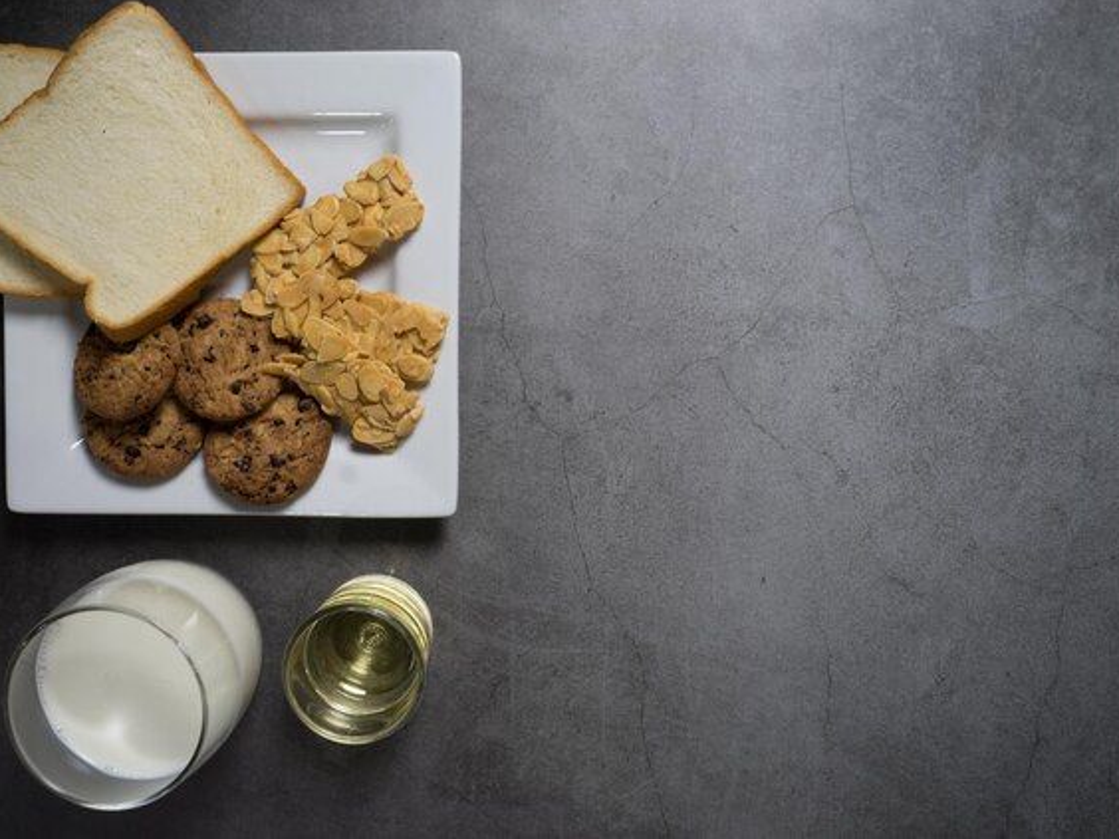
Could a parallel gripper set to 23 cm close around the slice of white bread seen at (127, 173)? yes
From where this photo was taken, how far away is the slice of white bread seen at (127, 173)? A rough figure will do. Tell me briefly. About 70 cm.
the glass of milk seen at (131, 683), width
A rough figure will do. Tell me briefly. 9 cm wide.
Before I do anything, I need to know how wide the white square plate seen at (421, 270) is. A rough figure will do. Tell me briefly. About 21 cm, judging by the image.
How far is the white square plate seen at (421, 270) from where the picture was taken? A rough figure will do. Tell me briefly. Roughly 72 cm.
